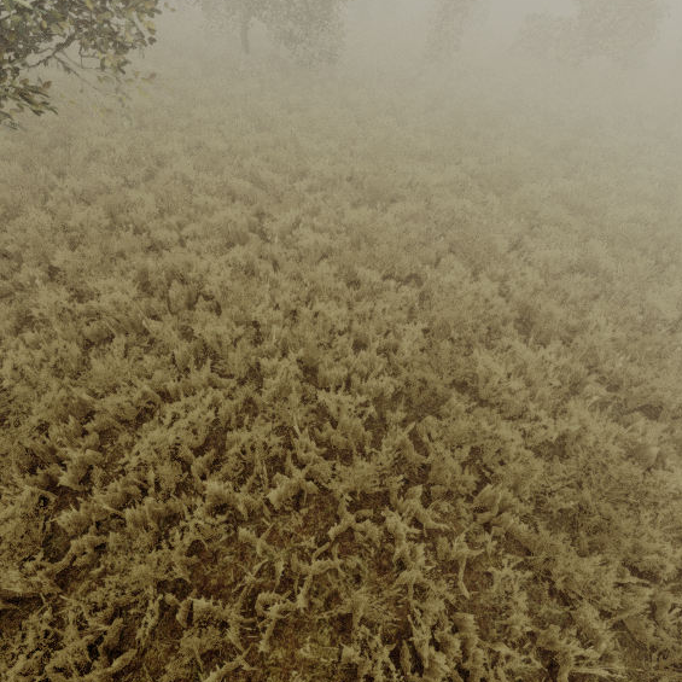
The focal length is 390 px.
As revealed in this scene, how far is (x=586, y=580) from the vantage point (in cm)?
335

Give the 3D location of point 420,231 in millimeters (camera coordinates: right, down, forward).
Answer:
(1517, -2118, 7404)

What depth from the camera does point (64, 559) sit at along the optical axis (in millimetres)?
3277

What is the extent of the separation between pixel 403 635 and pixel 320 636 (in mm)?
697

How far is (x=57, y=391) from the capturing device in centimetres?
410

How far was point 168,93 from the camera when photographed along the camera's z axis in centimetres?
1178

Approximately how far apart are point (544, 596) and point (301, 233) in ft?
19.0

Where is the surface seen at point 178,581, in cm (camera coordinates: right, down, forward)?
(-144, 211, 341)

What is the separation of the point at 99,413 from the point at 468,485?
3962 mm

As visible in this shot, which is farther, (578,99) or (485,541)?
(578,99)

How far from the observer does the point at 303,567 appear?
340 cm

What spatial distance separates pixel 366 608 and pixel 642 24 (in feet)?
73.5

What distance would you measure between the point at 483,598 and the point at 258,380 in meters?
3.25

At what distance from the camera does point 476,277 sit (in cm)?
688

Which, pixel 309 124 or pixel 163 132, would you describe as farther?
pixel 309 124

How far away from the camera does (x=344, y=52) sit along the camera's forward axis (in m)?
16.8

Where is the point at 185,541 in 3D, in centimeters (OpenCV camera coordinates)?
(-130, 166, 322)

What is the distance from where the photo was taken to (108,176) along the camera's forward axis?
7.34 meters

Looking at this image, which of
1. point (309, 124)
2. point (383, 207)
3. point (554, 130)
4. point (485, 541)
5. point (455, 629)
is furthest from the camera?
point (554, 130)

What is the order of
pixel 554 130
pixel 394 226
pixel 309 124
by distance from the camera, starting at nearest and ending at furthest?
pixel 394 226, pixel 309 124, pixel 554 130

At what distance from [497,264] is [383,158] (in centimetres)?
386

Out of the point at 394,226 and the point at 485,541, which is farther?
the point at 394,226

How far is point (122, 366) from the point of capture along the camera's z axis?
15.0 feet
